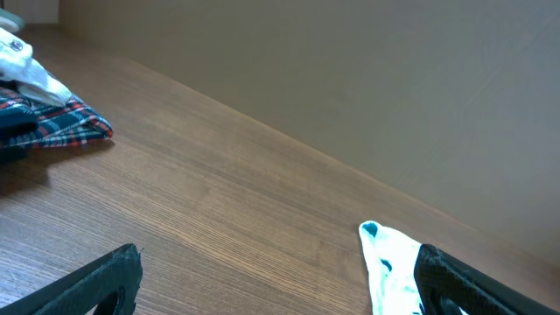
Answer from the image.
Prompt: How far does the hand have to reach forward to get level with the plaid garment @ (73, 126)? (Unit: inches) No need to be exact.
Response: 9in.

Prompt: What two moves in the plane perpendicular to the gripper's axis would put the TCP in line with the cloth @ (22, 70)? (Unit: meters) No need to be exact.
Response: Left: 0.24m, up: 0.03m.

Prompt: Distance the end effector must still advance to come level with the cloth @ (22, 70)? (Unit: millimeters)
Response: 204mm.

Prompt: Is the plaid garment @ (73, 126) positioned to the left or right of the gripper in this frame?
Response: Left.

